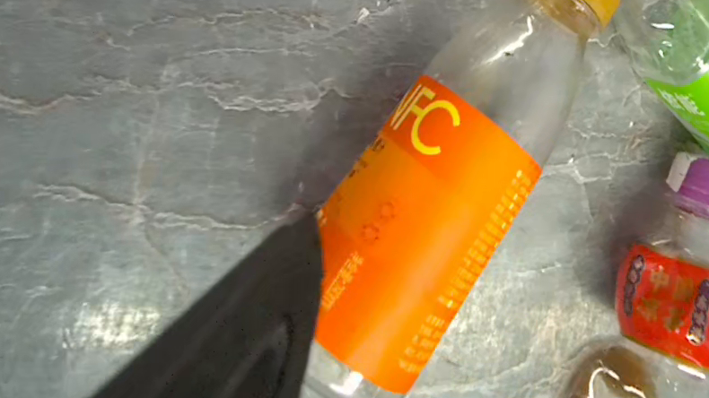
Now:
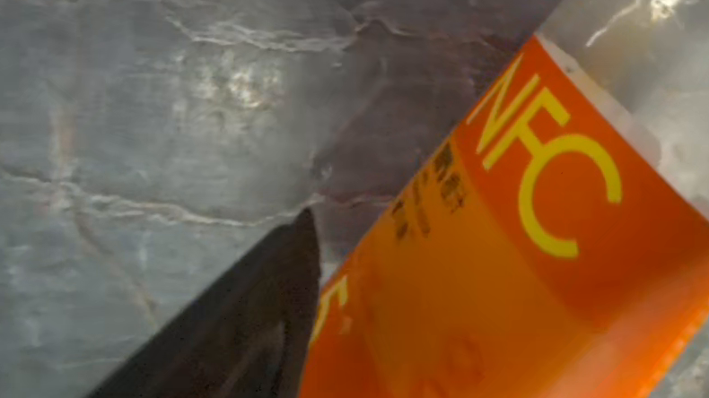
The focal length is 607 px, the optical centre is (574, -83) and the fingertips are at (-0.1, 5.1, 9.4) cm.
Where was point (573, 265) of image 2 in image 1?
[438, 157]
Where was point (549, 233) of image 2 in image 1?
[426, 146]
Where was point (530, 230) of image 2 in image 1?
[417, 147]
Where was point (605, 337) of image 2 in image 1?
[460, 195]
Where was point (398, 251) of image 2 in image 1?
[351, 181]
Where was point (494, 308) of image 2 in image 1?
[401, 187]
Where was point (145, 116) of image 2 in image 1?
[193, 158]
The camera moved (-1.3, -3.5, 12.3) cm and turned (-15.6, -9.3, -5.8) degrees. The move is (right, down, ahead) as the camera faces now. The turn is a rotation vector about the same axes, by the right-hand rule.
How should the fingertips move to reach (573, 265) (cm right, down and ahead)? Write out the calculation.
In image 1: (438, 157)
Lens distortion: small
Without the rotation = (438, 157) rotated by (15.6, 9.3, 5.8) degrees = (531, -32)
Shift in y = -32 - 265 = -297 px
Pixels from centre = -32 - (-83) = 51 px
Depth = (focal length * move down - pixels from centre * move ahead) / shift = (607 * (-3.5) - 51 * 12.3) / (-297) = (-2124.5 - 627.3) / (-297) = -2751.8 / (-297) = 9.3 cm
Right of the camera ≈ 0.0 cm
Down from the camera ≈ 5.0 cm
Offset = (right, down, depth) - fingertips = (0.0, 5.0, 9.3) - (-0.1, 5.1, 9.4) = (0.1, -0.1, -0.1) cm
Between the fingers? yes
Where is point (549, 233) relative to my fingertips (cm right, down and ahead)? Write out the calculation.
In image 1: (426, 146)
Lens distortion: small
Without the rotation = (426, 146) rotated by (15.6, 9.3, 5.8) degrees = (521, -42)
Shift in y = -42 - 233 = -275 px
Pixels from centre = -42 - (-83) = 41 px
Depth = (focal length * move down - pixels from centre * move ahead) / shift = (607 * (-3.5) - 41 * 12.3) / (-275) = (-2124.5 - 504.3) / (-275) = -2628.8 / (-275) = 9.6 cm
Right of the camera ≈ -0.4 cm
Down from the camera ≈ 4.7 cm
Offset = (right, down, depth) - fingertips = (-0.4, 4.7, 9.6) - (-0.1, 5.1, 9.4) = (-0.3, -0.4, 0.2) cm
Between the fingers? yes
